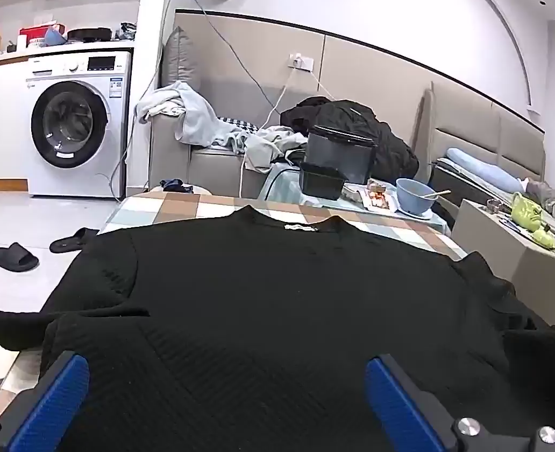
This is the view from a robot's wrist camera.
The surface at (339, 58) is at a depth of 92.6 in.
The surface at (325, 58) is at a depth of 91.8 in.
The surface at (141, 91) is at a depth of 63.4 in.
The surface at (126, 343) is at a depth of 8.4 in.
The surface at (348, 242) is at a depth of 23.0 in.
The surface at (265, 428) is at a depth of 8.2 in.
